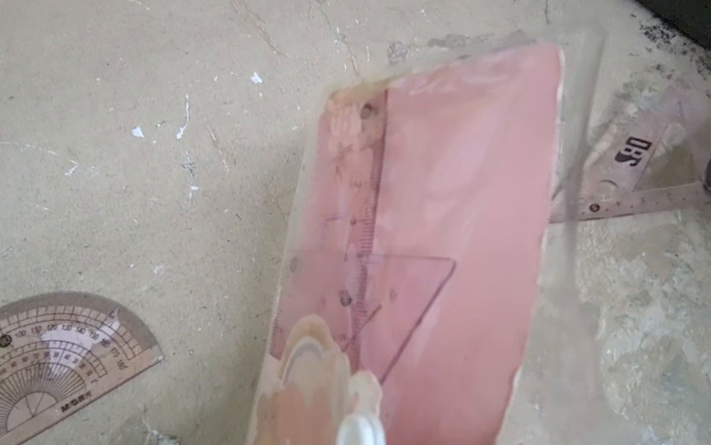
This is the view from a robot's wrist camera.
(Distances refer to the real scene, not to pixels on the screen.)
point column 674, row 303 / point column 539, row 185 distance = 0.16 m
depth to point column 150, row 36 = 0.29 m
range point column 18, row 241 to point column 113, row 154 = 0.06 m
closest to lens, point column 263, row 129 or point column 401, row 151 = Point column 401, row 151
